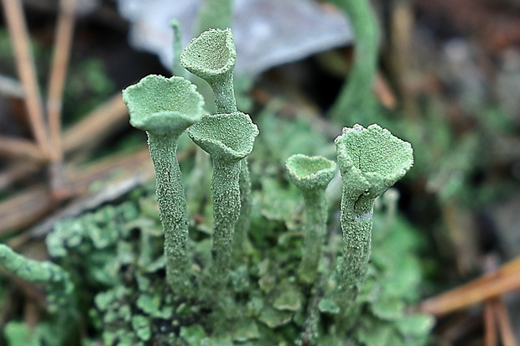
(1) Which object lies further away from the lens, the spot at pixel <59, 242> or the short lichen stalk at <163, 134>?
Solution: My answer is the spot at pixel <59, 242>.
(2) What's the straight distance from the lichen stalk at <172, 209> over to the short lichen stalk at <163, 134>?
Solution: About 0.9 cm, straight-line.
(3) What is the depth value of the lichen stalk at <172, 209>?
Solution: The depth is 6.2 cm.
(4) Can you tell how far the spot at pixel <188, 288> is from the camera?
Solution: About 7.0 cm.
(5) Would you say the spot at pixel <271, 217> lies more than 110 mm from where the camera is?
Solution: No
